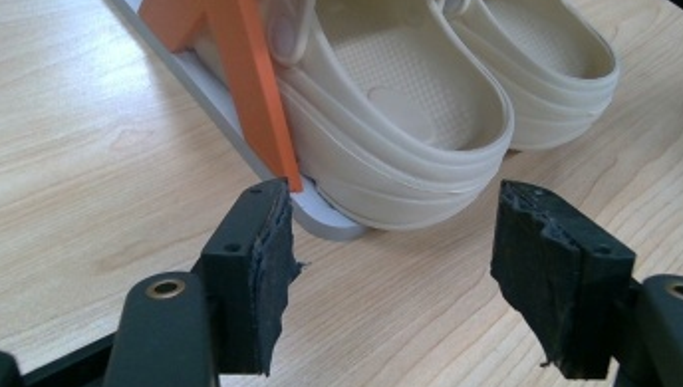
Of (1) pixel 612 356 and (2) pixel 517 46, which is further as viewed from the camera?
(2) pixel 517 46

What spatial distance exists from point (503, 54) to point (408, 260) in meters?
0.12

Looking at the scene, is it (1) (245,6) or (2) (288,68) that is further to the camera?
(2) (288,68)

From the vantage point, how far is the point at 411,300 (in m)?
0.20

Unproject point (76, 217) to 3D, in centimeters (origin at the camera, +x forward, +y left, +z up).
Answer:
(18.2, 11.1, -1.0)

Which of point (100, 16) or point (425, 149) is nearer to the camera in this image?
point (425, 149)

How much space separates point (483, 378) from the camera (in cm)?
18.2

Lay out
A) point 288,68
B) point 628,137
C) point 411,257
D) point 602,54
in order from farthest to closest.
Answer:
1. point 628,137
2. point 602,54
3. point 411,257
4. point 288,68

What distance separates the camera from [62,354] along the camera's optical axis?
15.1 centimetres

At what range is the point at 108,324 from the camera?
16.1 centimetres

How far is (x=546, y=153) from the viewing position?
283mm

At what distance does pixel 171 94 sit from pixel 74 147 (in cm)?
5.6

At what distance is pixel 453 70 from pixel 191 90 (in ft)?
0.45

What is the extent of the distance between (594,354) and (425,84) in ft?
0.53

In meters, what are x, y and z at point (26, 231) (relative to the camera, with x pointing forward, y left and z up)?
(0.174, 0.126, -0.015)

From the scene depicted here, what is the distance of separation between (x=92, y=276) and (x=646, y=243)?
0.30m

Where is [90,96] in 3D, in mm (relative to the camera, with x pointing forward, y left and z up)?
(221, 127, 49)

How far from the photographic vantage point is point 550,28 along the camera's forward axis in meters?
0.26

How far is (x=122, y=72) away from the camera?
0.774 ft

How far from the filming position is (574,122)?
229mm

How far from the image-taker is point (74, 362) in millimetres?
64

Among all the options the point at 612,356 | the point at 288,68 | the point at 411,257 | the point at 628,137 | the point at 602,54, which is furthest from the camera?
the point at 628,137

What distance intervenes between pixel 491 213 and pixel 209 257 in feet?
0.65
